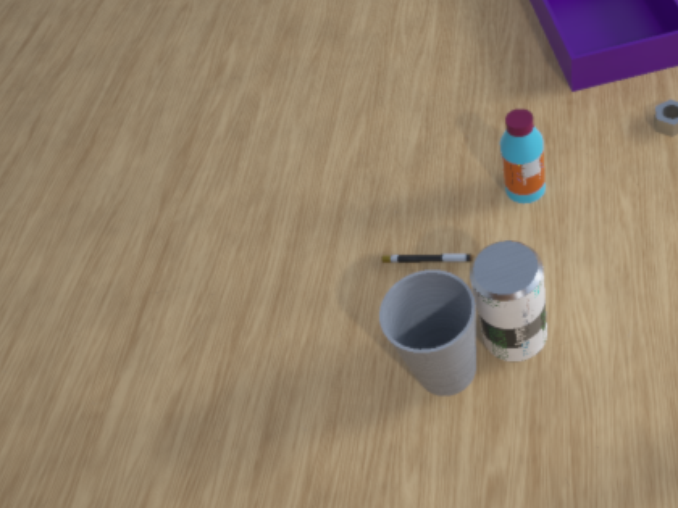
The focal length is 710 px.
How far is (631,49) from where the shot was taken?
0.84 m

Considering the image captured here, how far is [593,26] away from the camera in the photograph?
95.2 cm

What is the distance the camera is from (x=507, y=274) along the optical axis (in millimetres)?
607

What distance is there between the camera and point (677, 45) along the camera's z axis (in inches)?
33.26

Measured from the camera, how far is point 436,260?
78.2 cm

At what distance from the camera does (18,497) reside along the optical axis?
29.84 inches

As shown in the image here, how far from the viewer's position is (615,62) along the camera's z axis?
858 millimetres

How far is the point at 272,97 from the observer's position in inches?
40.79

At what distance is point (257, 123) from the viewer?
101.0cm
